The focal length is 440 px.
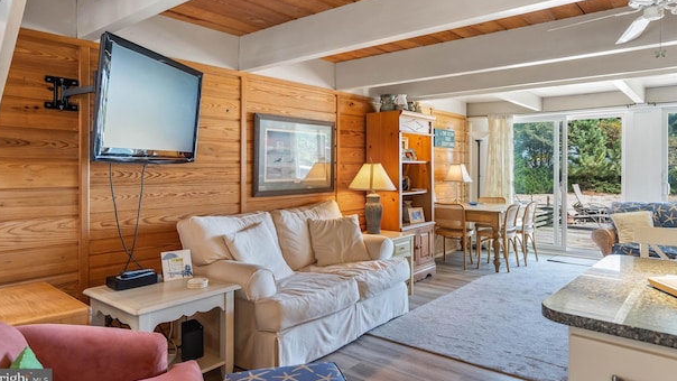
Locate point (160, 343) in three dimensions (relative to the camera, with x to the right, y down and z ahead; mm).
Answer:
(-721, 621, 1785)

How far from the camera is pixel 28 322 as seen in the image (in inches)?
75.6

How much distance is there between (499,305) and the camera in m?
4.15

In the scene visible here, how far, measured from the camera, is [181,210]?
130 inches

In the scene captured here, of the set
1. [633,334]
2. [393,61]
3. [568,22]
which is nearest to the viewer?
[633,334]

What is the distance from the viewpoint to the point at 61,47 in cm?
267

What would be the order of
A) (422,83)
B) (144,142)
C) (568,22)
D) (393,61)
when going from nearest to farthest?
(144,142) < (568,22) < (393,61) < (422,83)

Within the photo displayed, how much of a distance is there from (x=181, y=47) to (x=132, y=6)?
1.01 metres

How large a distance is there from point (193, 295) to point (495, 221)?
163 inches

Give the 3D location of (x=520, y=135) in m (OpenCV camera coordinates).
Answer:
(2.95, -0.90, 7.00)

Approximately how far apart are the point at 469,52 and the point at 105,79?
276cm

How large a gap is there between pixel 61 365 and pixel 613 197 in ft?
22.5

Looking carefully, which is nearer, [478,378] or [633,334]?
[633,334]

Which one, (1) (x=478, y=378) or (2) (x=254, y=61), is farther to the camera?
(2) (x=254, y=61)

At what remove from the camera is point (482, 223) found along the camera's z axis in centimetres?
573

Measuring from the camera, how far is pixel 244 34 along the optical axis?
3568 mm

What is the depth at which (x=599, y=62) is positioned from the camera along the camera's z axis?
388cm

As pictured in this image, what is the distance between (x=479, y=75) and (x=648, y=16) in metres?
2.36

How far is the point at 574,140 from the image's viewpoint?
21.5ft

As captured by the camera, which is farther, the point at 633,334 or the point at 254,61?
the point at 254,61

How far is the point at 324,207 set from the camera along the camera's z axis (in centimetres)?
419

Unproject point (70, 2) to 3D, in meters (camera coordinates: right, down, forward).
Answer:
(-1.63, -1.14, 2.68)

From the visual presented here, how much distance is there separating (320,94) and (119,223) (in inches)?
90.4
